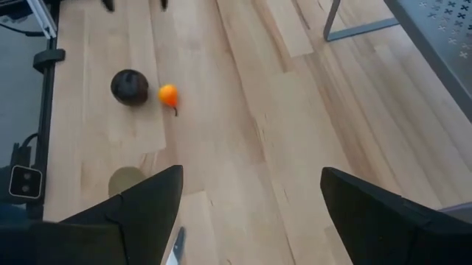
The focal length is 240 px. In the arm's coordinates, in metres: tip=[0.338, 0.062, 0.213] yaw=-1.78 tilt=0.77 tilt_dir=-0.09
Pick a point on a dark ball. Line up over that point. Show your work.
Dark ball: at (130, 85)
Where the gripper would land: (263, 216)
Gap right in the picture: about -0.193 m
Gap up in the picture: about 0.187 m
Picture right, in the arm's axes = (cos(yaw), sin(yaw)) = (cos(-1.78), sin(-1.78)) = (-0.208, -0.978)
Picture up, in the arm's axes = (-sin(yaw), cos(yaw)) = (0.978, -0.208)
Move = gap right * picture right + gap up * picture up = -0.193 * (-0.208, -0.978) + 0.187 * (0.978, -0.208) = (0.223, 0.150) m
Target = tip + move = (0.338, 0.062) + (0.223, 0.150) = (0.561, 0.212) m
Distance to move = sqrt(0.223^2 + 0.150^2) = 0.269 m
Lined up before moving (within 0.02 m)? 0.269 >= 0.02, so no
